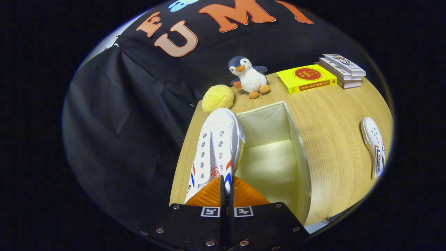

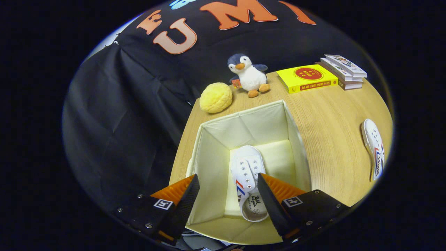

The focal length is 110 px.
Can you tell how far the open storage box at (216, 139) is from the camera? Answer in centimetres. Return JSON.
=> {"estimate_cm": 29.6}
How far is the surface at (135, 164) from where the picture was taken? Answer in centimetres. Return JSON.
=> {"estimate_cm": 53.0}
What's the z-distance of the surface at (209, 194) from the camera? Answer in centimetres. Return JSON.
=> {"estimate_cm": 21.3}
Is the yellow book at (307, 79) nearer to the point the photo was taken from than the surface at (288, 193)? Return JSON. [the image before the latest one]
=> {"estimate": false}
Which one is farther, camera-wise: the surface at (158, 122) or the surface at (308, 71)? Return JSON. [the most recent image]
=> {"estimate": "surface at (158, 122)"}
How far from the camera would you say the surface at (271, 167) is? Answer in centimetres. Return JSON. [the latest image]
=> {"estimate_cm": 26.6}
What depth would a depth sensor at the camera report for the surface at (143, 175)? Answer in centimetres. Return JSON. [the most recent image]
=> {"estimate_cm": 55.6}
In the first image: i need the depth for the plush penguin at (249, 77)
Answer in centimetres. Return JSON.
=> {"estimate_cm": 43.1}
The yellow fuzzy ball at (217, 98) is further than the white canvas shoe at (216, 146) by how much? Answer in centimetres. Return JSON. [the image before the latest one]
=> {"estimate_cm": 30.5}
